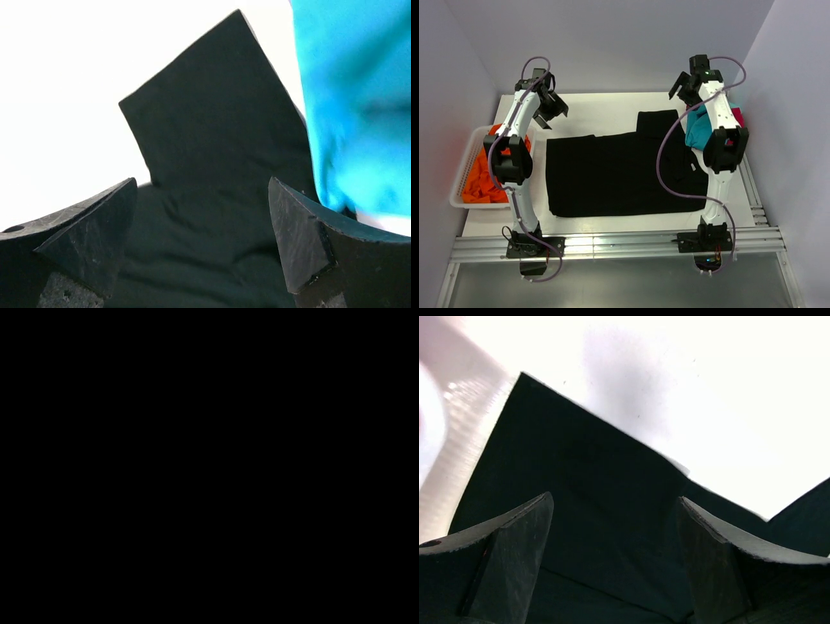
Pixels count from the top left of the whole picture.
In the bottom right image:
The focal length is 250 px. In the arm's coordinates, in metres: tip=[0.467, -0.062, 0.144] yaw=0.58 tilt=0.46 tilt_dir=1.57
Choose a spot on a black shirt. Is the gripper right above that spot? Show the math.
Black shirt: pixel (599, 509)
Going straight down, the gripper lands at: (585, 428)
Error right in the image ≈ 0.010 m
Error up in the image ≈ -0.107 m
Image right, in the arm's axes = (cos(yaw), sin(yaw)) = (cos(0.58), sin(0.58)) = (0.836, 0.548)
Image up, in the arm's axes = (-sin(yaw), cos(yaw)) = (-0.548, 0.836)
Move = error right × image right + error up × image up = 0.010 × (0.836, 0.548) + (-0.107) × (-0.548, 0.836) = (0.067, -0.084) m
Target = tip + move = (0.467, -0.062) + (0.067, -0.084) = (0.534, -0.146) m
Length of the move = √(0.067² + (-0.084)²) = 0.107 m
Lined up (within 0.02 m)? 0.107 ≥ 0.02, so no
